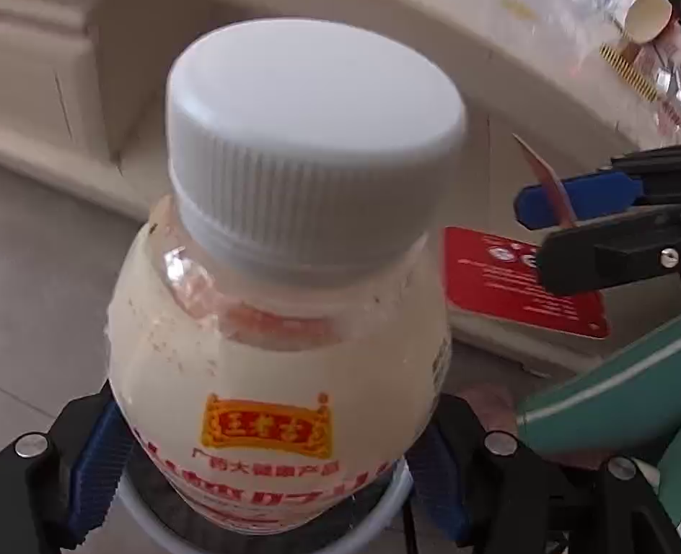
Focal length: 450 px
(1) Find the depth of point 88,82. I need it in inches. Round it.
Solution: 13
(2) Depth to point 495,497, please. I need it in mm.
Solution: 72
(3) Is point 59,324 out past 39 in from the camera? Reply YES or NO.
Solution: NO
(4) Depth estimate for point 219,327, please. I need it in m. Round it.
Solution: 0.06
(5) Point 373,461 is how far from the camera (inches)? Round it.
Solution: 3
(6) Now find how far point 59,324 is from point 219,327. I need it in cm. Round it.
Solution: 51
